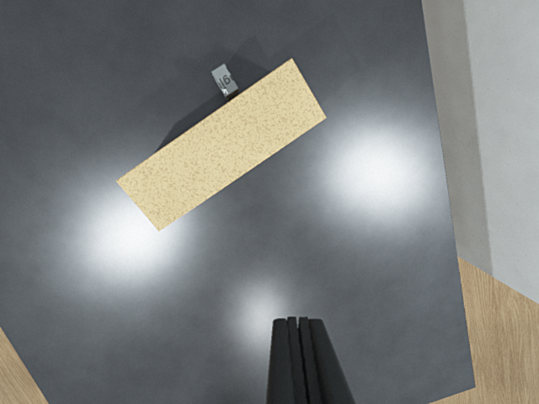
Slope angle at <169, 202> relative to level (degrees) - 0°
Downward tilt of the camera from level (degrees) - 75°
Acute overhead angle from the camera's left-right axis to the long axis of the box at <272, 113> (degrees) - 34°
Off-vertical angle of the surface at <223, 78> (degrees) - 90°
